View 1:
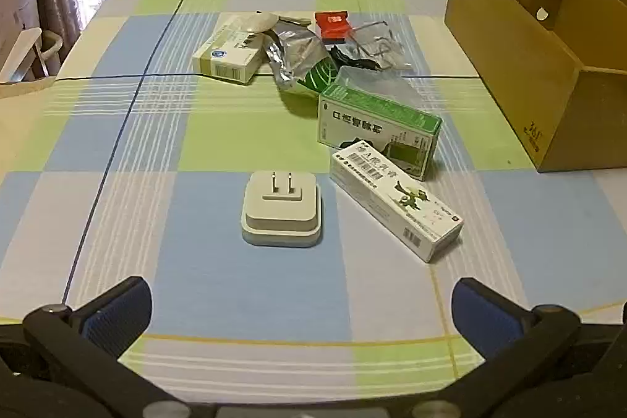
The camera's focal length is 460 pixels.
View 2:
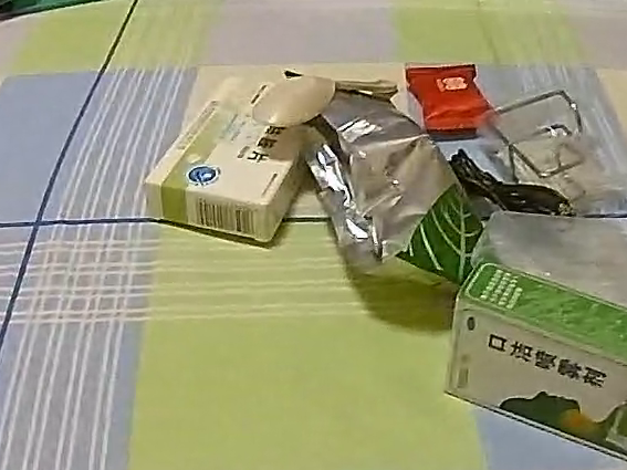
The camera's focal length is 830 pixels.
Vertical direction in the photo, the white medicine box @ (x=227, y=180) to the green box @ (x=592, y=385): down.
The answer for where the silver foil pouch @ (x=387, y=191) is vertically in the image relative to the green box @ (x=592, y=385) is up.
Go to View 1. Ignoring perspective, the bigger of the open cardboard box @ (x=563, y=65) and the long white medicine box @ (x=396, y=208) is the open cardboard box.
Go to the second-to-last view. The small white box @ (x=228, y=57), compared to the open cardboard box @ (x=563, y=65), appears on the left side in the image.
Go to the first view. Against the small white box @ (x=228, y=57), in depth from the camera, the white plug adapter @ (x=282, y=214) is closer.
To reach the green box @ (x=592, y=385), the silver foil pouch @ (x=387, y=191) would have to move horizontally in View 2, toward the right.
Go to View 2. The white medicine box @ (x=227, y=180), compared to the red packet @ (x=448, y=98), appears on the left side in the image.
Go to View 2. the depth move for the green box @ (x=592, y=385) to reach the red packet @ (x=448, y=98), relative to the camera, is farther
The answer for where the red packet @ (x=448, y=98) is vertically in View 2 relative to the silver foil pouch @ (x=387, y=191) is up.
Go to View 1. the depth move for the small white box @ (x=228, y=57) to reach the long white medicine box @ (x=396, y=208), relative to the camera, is closer
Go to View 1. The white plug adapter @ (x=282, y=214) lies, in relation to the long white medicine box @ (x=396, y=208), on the left side of it in the image.
